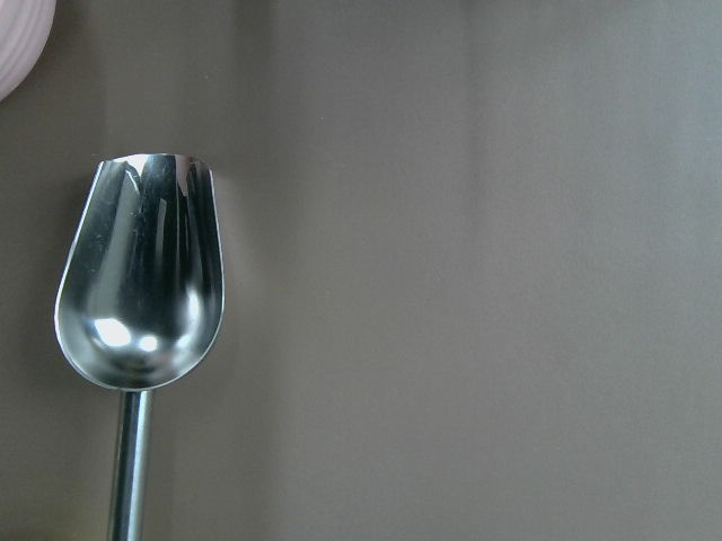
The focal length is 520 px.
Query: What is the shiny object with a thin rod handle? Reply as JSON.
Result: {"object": "scoop"}
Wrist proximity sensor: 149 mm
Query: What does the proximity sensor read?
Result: 149 mm
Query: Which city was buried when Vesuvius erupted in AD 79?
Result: Pompeii was buried by the eruption of Vesuvius in AD 79.
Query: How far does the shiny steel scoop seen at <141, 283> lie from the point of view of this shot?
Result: From where the picture was taken, the shiny steel scoop seen at <141, 283> is about 317 mm away.
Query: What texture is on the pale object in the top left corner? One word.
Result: Ridged
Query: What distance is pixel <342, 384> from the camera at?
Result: Pixel <342, 384> lies at roughly 347 mm from the camera.
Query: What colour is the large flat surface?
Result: The surface is grey.
